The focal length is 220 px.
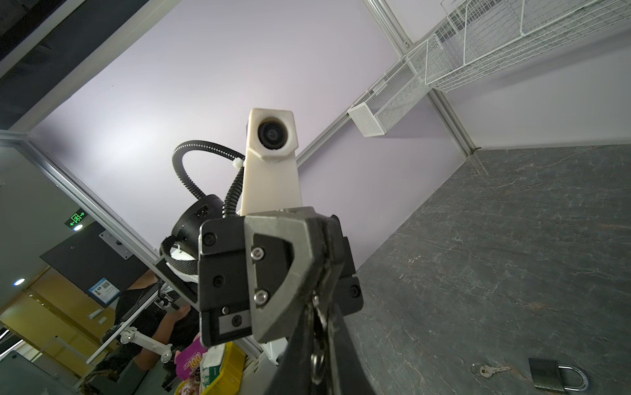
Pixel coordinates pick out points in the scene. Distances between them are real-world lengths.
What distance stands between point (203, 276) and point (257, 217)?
4.8 centimetres

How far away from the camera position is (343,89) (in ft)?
2.390

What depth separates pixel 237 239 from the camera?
13.7 cm

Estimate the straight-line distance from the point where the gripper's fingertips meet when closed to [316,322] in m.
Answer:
0.014

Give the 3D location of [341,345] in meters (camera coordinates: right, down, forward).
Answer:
(0.007, 0.044, 0.066)

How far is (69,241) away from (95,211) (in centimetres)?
17.1

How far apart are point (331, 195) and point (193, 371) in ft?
2.379

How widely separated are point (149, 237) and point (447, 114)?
3.471ft

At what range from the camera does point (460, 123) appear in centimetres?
78.6

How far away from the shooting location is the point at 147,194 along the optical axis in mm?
674

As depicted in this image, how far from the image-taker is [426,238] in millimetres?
626

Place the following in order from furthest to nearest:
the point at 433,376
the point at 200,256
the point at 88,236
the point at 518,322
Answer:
the point at 88,236 > the point at 433,376 > the point at 518,322 > the point at 200,256

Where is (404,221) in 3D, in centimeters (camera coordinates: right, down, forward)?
(29.2, 10.1, 75.3)

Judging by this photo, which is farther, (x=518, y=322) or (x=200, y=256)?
(x=518, y=322)

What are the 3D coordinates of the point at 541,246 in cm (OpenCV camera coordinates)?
(40.4, 9.6, 40.1)

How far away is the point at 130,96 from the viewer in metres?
0.637

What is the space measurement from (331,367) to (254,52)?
78.0 cm

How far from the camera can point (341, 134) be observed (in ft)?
2.442

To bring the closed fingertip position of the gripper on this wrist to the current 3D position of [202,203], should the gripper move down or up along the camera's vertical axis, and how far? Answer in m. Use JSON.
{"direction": "up", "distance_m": 0.038}

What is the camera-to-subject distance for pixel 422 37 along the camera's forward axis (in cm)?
67.4

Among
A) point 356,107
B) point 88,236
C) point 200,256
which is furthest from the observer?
point 88,236

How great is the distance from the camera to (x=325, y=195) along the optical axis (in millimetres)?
755

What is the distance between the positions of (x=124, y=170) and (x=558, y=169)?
112.2 centimetres

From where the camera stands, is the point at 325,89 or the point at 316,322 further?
the point at 325,89

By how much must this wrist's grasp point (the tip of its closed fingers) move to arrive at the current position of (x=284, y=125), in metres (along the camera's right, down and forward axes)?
(-0.024, -0.095, 0.068)

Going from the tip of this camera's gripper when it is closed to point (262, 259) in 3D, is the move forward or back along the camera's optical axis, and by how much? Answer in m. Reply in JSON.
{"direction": "forward", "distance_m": 0.030}
